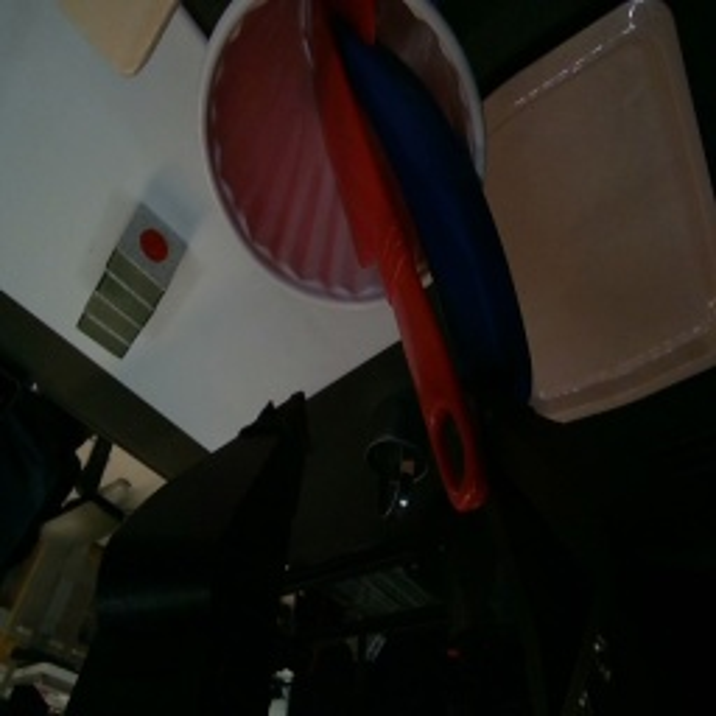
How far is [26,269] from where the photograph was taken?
0.34 metres

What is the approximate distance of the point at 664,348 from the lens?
30.7 centimetres

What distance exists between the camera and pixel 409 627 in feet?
2.08

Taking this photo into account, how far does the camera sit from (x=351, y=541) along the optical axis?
54.8cm

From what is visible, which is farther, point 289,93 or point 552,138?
point 552,138

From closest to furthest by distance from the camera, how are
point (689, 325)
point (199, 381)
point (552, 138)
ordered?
point (552, 138) < point (689, 325) < point (199, 381)

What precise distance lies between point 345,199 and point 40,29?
18.1 cm

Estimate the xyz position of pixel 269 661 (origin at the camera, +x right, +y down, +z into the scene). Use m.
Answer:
(-0.021, 0.053, 0.102)

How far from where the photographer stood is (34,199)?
0.29 metres

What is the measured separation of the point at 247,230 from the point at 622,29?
0.600 feet

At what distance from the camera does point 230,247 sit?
0.30 m

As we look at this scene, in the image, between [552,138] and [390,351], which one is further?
[390,351]

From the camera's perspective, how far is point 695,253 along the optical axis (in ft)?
0.86

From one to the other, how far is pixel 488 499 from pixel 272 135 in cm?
14.4

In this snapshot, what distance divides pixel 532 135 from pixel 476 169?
0.12 meters

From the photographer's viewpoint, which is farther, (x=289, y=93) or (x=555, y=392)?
(x=555, y=392)

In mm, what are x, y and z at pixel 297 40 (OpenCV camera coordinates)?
(-30, -114, 208)

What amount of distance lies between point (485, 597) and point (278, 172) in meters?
0.39

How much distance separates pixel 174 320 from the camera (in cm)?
34.9

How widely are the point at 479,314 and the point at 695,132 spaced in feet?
0.60

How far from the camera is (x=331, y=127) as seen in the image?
0.20 m

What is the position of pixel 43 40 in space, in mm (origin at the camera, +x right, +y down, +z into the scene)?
(-170, -128, 232)

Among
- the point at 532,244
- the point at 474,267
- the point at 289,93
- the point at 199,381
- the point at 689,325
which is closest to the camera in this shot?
the point at 474,267
